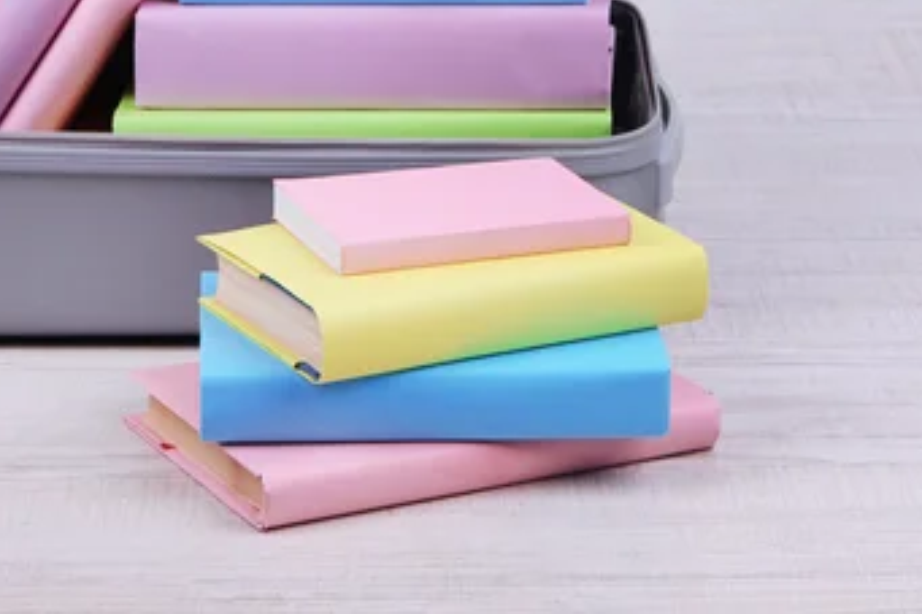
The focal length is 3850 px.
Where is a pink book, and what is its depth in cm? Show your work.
Position in the image: (379, 461)
Edge pixels: (131, 428), (715, 444)
Apparent size = sqrt((715 - 131)^2 + (444 - 428)^2) = 584 px
True size: about 24.6 cm
Depth = focal length * true size / apparent size = 3850 * 24.6 / 584 = 162.2 cm
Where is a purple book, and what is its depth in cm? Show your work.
Position in the image: (382, 52)
Edge pixels: (133, 58), (609, 47)
Apparent size = sqrt((609 - 133)^2 + (58 - 47)^2) = 476 px
True size: about 22.0 cm
Depth = focal length * true size / apparent size = 3850 * 22.0 / 476 = 177.9 cm
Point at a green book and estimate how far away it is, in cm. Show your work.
Position in the image: (366, 123)
Edge pixels: (117, 123), (609, 128)
Apparent size = sqrt((609 - 117)^2 + (128 - 123)^2) = 492 px
True size: about 22.9 cm
Depth = focal length * true size / apparent size = 3850 * 22.9 / 492 = 179.2 cm
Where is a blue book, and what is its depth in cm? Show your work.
Position in the image: (439, 393)
Edge pixels: (201, 393), (671, 393)
Apparent size = 671 - 201 = 470 px
True size: about 19.8 cm
Depth = focal length * true size / apparent size = 3850 * 19.8 / 470 = 162.2 cm
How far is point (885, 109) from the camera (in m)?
2.295
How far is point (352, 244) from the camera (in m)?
1.623
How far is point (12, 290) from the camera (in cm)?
178.1
